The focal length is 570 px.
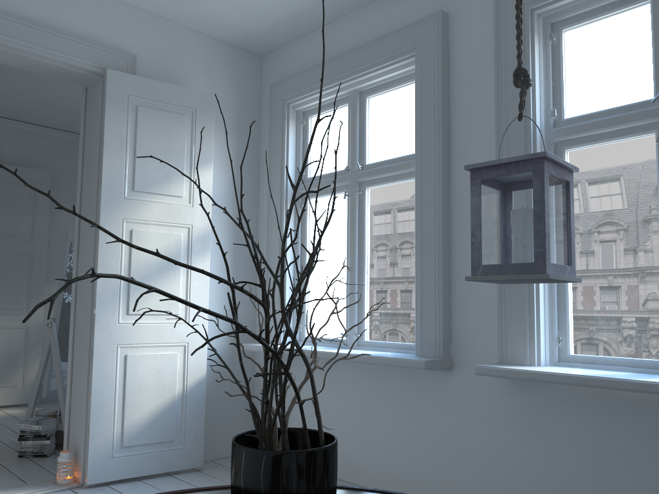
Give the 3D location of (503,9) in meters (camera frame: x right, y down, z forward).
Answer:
(0.82, -1.16, 2.68)

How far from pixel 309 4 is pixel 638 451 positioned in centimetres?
291

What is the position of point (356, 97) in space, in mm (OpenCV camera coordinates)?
(167, -976, 3477)

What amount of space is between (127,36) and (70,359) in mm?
1966

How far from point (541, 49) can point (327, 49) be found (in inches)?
58.3

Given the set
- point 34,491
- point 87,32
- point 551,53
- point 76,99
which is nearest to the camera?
point 551,53

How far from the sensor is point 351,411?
129 inches

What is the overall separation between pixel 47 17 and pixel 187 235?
141 centimetres

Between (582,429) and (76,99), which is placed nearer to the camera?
(582,429)

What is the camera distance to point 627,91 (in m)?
2.40

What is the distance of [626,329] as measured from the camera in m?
2.33

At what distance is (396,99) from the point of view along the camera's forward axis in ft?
10.9

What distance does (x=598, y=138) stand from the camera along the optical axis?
2.44 metres

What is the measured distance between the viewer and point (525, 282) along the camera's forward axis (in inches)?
62.8

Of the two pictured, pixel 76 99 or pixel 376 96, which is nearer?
pixel 376 96

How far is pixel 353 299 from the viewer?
3.37 m

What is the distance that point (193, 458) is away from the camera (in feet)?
11.2

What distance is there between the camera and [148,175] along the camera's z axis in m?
3.38

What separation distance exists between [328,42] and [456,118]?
47.1 inches

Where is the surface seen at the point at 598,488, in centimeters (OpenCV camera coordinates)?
(108, 93, 229)

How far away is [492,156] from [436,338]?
3.03 ft

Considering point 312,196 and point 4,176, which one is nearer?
point 312,196

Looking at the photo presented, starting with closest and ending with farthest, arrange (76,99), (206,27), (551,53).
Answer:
(551,53), (206,27), (76,99)
